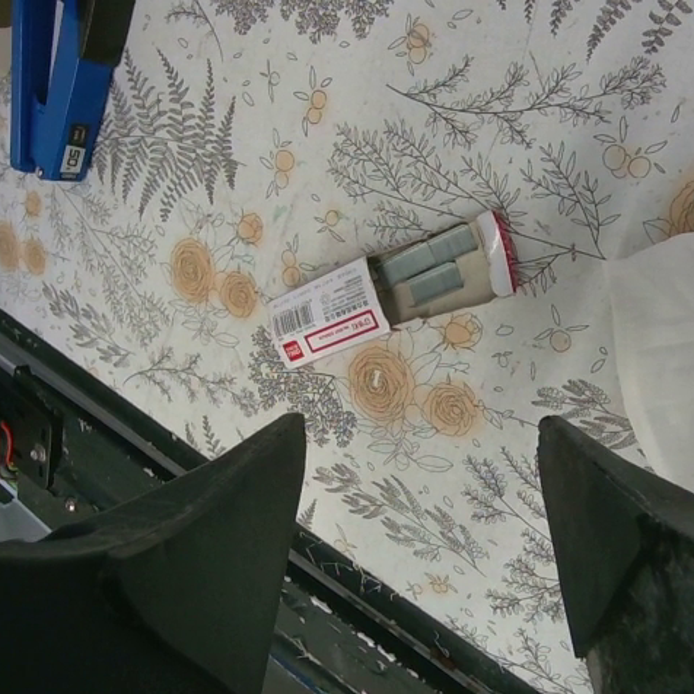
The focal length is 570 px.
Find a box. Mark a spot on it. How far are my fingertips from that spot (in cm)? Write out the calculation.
Where the fingertips would meet: at (420, 428), depth ~ 14.9 cm
Box: at (458, 268), depth ~ 26.2 cm
Ahead = object depth - fingertip depth = 26.2 - 14.9 = 11.3 cm
Right of the fingertips ~ 1.7 cm
Down from the fingertips ~ -5.9 cm
Total distance = sqrt(ahead**2 + right**2 + down**2) = sqrt(11.3**2 + 1.7**2 + (-5.9)**2) = 12.9 cm
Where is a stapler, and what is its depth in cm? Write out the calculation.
Location: (57, 108)
Edge pixels: (12, 89), (109, 90)
Size in pixels = sqrt((109 - 12)**2 + (90 - 89)**2) = 97 px
Physical size ~ 6.1 cm
Depth = focal length * physical size / size in pixels = 570 * 6.1 / 97 = 35.8 cm
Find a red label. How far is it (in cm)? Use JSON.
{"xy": [336, 334], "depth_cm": 28.3}
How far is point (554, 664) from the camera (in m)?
0.275
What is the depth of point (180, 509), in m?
0.084
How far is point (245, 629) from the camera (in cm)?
10.1
